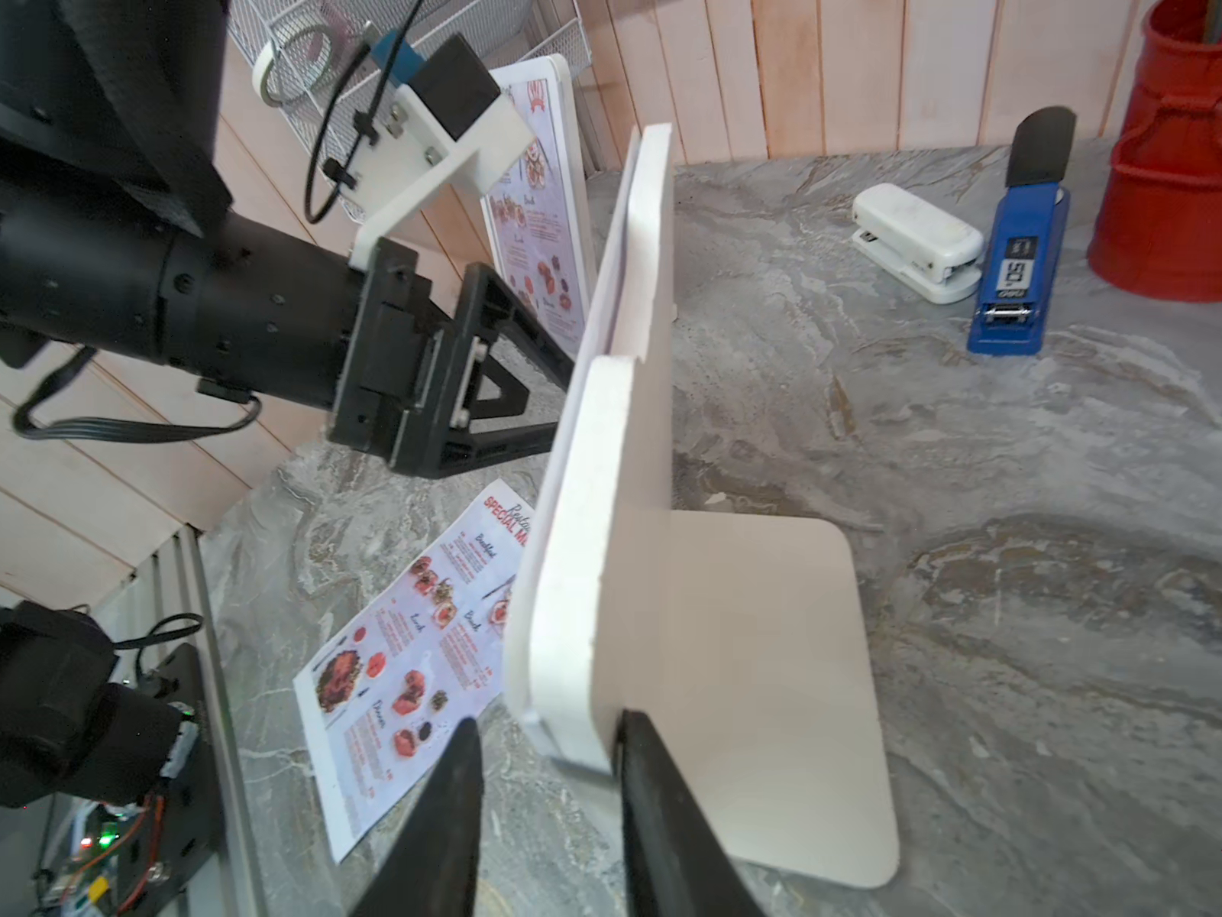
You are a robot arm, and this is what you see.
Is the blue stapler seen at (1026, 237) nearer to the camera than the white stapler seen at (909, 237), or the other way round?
the blue stapler
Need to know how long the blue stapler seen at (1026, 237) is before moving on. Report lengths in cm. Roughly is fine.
around 15 centimeters
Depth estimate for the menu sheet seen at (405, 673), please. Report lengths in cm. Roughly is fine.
around 35 centimeters
